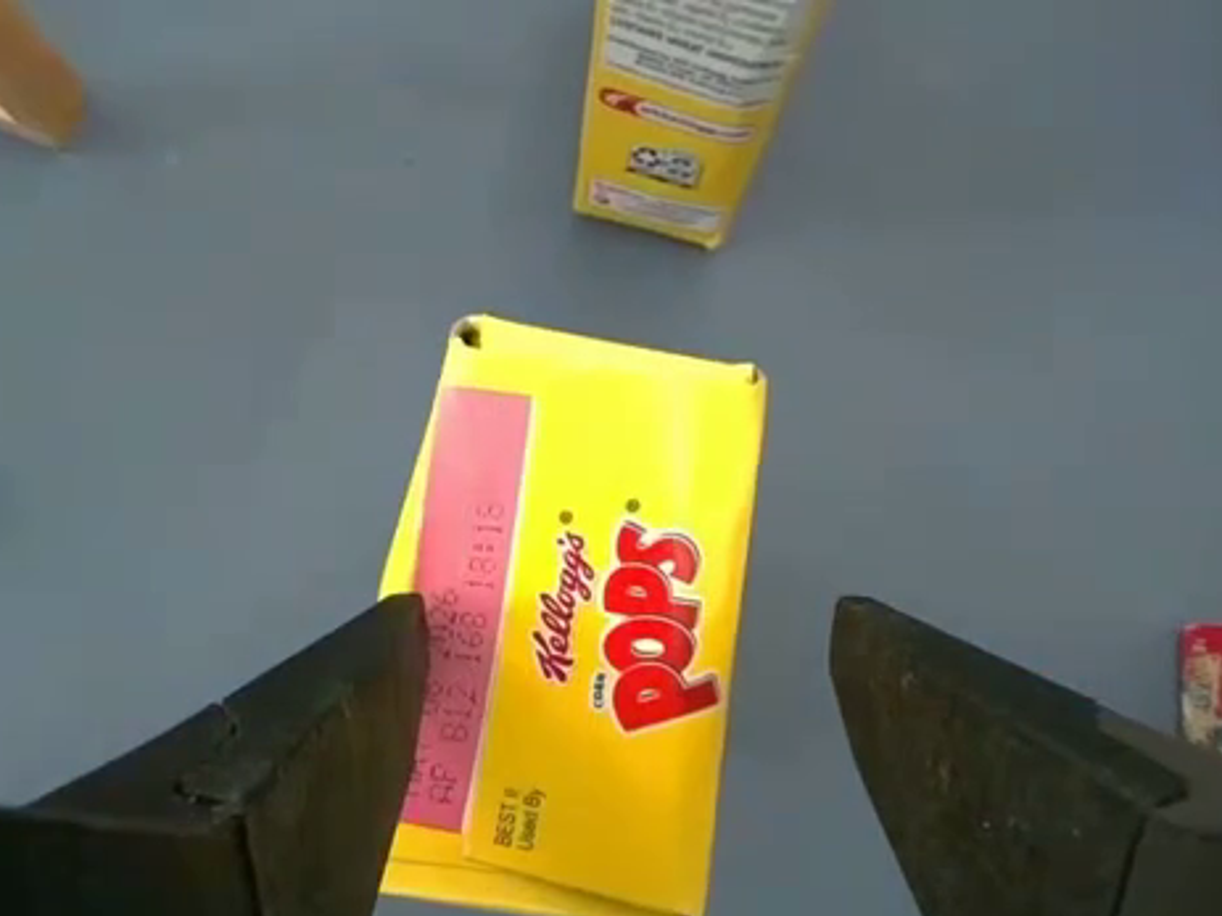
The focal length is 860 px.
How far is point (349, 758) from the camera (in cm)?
7.9
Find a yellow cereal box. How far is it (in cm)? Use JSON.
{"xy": [566, 553], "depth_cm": 10.4}
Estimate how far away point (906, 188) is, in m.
0.244
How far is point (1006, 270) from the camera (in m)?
0.242
